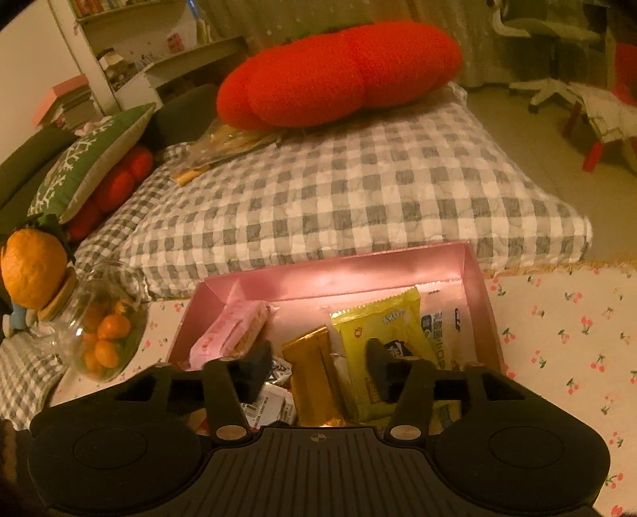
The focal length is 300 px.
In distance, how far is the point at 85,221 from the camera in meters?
0.516

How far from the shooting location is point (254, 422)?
180 mm

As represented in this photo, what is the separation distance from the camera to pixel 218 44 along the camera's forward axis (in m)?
1.237

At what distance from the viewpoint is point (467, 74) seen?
1.313 metres

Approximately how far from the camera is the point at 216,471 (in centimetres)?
4.4

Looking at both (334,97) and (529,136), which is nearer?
(334,97)

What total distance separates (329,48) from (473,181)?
218 millimetres

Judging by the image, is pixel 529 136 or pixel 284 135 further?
pixel 529 136

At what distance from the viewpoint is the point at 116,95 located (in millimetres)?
978

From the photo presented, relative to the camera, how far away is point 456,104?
36.4cm

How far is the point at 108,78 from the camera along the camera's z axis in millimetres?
924

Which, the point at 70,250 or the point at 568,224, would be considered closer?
the point at 568,224

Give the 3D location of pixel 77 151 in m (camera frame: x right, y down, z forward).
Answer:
(-0.538, -0.273, 0.453)

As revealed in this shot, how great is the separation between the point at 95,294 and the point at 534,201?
495 mm

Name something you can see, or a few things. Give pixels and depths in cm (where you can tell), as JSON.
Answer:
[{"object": "pink box", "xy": [318, 278], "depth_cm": 26.4}, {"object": "red pumpkin pillow", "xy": [342, 76], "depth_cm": 26.4}, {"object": "gold packet", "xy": [313, 378], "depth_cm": 20.7}, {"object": "yellow-green packet", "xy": [382, 338]}, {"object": "pink wrapped bar", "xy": [234, 333], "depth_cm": 22.8}, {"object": "white packet", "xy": [447, 322], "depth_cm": 18.3}]

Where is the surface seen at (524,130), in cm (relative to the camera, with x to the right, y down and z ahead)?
(89.2, -62.8, 95.4)

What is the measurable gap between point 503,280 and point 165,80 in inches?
57.88

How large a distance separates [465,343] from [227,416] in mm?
190
